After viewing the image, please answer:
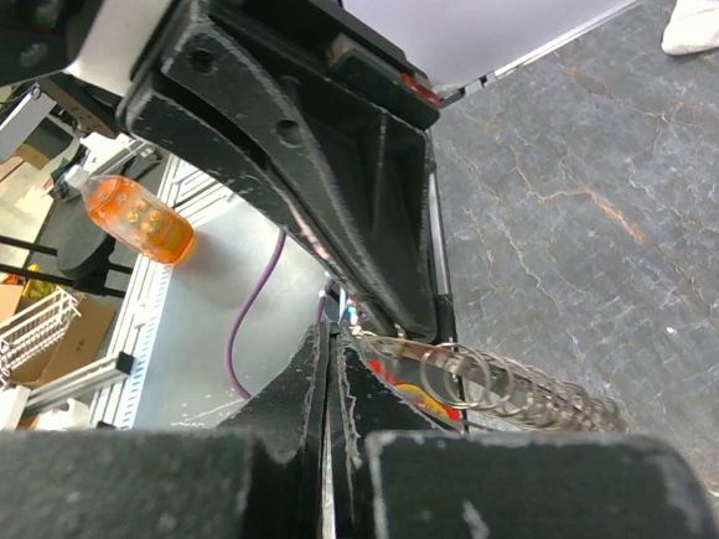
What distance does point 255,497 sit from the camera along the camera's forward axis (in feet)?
0.124

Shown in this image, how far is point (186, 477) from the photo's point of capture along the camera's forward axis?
0.103ft

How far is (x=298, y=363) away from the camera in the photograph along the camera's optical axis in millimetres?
112

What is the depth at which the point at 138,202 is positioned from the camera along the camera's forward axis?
2.557 ft

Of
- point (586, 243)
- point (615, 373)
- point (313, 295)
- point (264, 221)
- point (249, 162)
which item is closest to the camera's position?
point (249, 162)

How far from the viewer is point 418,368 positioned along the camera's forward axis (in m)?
0.183

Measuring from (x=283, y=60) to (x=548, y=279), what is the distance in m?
0.357

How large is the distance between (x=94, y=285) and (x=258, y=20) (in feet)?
5.968

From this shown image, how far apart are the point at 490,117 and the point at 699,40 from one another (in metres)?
0.202

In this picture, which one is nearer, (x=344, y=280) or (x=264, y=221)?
(x=344, y=280)

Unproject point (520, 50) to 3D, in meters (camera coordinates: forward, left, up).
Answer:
(0.695, -0.204, 0.280)

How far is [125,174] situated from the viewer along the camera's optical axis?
1390 mm

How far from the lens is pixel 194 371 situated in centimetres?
68.1

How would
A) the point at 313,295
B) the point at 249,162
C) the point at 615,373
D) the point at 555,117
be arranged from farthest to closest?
the point at 313,295, the point at 555,117, the point at 615,373, the point at 249,162

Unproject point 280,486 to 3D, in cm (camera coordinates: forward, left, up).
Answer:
(4.3, 0.6, -1.8)

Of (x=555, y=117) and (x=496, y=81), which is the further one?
(x=496, y=81)

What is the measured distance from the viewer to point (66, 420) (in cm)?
78.0

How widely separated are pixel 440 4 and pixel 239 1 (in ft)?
1.871

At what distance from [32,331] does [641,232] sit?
2.752 meters

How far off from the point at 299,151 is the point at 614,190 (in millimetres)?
388

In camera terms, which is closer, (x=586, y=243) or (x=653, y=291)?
(x=653, y=291)

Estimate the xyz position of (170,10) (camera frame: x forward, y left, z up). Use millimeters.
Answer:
(164, 59, 81)

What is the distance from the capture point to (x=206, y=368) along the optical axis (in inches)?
26.34
